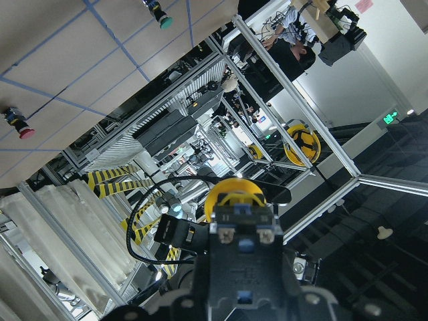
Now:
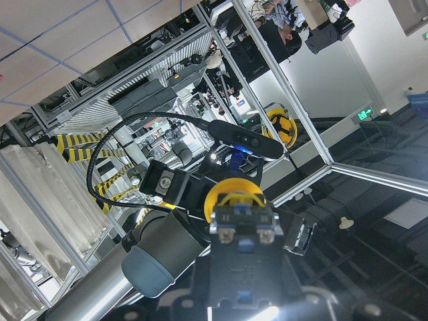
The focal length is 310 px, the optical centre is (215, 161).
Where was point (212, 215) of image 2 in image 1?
moved
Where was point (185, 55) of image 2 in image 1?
[201, 83]
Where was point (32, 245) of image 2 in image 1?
[71, 281]
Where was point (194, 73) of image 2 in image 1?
[212, 99]
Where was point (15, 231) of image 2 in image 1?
[54, 268]
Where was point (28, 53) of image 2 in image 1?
[56, 105]
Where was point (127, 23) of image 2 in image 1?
[143, 64]
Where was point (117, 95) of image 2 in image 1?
[140, 129]
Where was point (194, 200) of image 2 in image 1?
moved
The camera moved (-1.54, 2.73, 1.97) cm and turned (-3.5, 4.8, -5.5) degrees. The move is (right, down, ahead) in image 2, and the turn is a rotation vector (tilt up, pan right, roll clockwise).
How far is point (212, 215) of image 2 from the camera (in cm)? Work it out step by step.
In image 1: it moved, so can't triangulate
Estimated depth ≈ 14.9 cm
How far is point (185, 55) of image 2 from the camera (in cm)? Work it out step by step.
In image 1: (201, 83)
Lens distortion: small
Without the rotation = (201, 83) rotated by (3.5, -4.8, 5.5) degrees = (183, 60)
Parallax in y = 60 - 55 = 5 px, too small to triangulate
Estimated depth ≈ 220.0 cm
